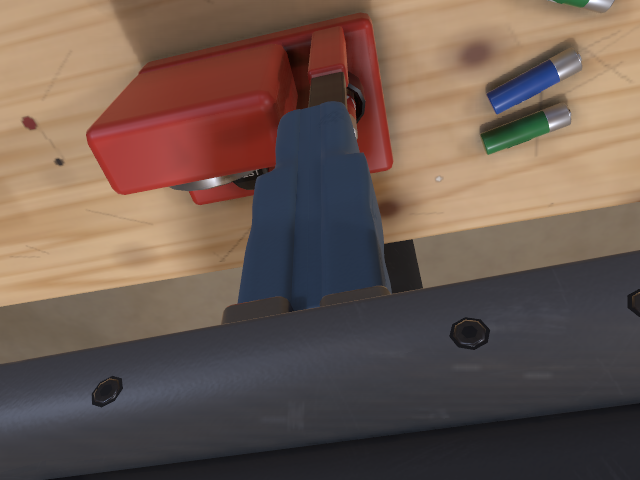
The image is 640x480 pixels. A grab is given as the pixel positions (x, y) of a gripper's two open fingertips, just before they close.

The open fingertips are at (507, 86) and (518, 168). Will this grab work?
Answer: No

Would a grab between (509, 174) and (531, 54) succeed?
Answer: No

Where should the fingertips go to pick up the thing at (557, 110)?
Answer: [[466, 139], [579, 110]]

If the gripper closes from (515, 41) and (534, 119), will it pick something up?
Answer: No

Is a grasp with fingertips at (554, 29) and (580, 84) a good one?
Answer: Yes

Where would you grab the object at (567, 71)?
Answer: [[472, 108], [594, 53]]

